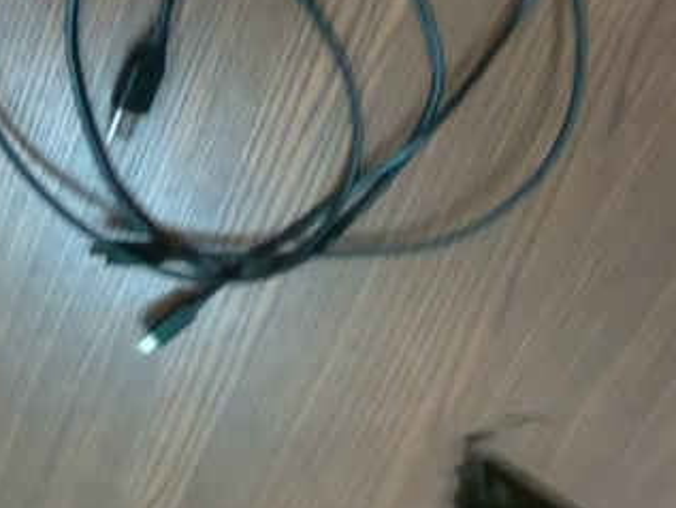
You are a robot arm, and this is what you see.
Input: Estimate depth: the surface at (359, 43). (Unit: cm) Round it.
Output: The depth is 30 cm.
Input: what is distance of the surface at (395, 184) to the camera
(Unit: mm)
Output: Maybe 332 mm.
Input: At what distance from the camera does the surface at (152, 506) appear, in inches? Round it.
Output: It's roughly 15 in from the lens.
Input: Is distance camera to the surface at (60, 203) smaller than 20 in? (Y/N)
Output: Y.
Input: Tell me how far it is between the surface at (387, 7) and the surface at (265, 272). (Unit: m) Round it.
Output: I get 0.13 m.
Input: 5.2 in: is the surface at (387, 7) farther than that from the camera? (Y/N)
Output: Y.
